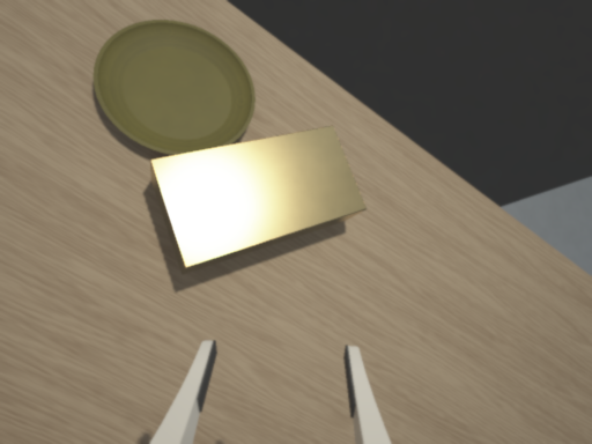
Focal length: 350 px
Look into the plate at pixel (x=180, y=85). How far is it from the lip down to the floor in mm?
~11mm
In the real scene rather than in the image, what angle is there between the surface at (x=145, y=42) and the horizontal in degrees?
~26°
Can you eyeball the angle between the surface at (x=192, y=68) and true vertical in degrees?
~90°
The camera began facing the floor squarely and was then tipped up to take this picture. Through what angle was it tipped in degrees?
~26°
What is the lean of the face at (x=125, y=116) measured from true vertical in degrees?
~63°
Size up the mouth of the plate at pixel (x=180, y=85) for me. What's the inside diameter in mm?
~129mm
